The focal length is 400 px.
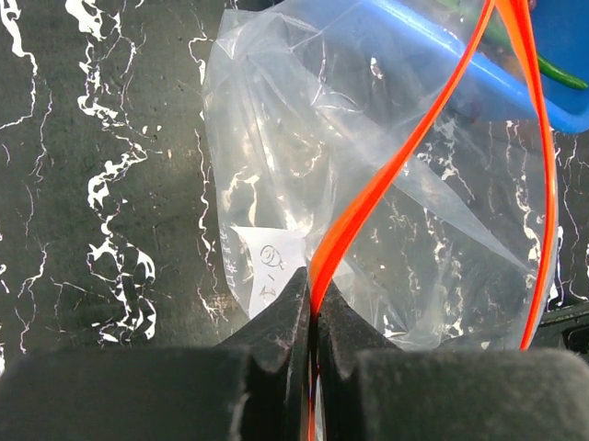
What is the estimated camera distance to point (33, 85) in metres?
0.33

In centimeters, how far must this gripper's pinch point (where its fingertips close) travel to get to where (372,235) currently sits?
27.9

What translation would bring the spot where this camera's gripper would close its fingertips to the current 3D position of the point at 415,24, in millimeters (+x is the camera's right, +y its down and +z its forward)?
(82, -166, 141)

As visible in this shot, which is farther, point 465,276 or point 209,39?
point 465,276

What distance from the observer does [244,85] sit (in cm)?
36.7

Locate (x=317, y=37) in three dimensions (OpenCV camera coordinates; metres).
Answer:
(0.023, -0.173, 0.375)

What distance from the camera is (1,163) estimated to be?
1.074 ft

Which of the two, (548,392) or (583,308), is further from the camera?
(583,308)

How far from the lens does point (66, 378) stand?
1.33 inches

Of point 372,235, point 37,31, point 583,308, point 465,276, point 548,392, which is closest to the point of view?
point 548,392

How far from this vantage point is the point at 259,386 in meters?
0.04

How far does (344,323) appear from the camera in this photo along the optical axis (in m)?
0.09

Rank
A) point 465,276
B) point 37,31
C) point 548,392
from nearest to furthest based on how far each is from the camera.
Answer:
1. point 548,392
2. point 37,31
3. point 465,276

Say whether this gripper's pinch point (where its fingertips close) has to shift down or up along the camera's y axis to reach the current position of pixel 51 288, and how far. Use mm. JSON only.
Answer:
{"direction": "down", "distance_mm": 36}

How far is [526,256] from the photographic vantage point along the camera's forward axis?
1.563 ft

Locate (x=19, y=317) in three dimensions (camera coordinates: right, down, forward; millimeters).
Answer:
(-222, 79, 333)

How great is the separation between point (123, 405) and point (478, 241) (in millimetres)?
481

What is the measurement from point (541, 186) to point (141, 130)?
1.515ft

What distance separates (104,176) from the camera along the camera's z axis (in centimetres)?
34.7

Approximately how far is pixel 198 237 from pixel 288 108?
0.15 meters

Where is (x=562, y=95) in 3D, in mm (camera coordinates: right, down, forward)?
(253, -119, 358)

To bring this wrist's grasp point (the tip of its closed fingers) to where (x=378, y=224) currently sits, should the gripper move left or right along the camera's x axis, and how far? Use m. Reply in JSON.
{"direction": "right", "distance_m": 0.083}

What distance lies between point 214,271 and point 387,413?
1.163ft

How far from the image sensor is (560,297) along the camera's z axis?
0.49 meters

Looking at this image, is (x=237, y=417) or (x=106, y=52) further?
(x=106, y=52)

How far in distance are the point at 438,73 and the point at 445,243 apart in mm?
185

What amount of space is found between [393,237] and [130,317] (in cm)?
26.9
